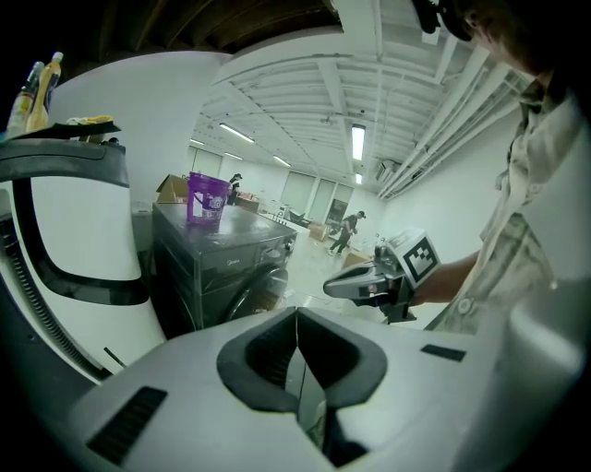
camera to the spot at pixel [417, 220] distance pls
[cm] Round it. 193
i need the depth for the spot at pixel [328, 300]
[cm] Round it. 219
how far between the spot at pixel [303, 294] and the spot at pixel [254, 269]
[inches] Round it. 73
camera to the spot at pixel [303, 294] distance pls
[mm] 2175
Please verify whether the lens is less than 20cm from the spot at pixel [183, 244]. nope
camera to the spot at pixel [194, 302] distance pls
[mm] 387
